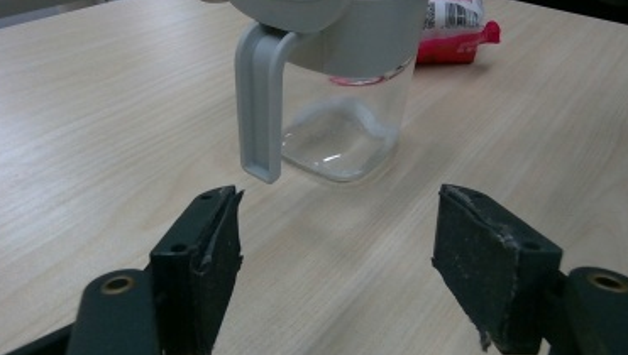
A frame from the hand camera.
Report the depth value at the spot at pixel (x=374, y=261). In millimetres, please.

177mm

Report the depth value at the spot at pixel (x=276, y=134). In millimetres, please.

166mm

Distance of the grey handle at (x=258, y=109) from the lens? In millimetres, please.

166mm

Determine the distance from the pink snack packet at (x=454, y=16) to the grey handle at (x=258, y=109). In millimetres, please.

214mm

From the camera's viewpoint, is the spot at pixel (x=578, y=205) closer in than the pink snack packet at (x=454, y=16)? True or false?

True

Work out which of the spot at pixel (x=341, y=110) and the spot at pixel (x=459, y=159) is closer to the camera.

The spot at pixel (x=341, y=110)

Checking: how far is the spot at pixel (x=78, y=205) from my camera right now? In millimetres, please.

198mm

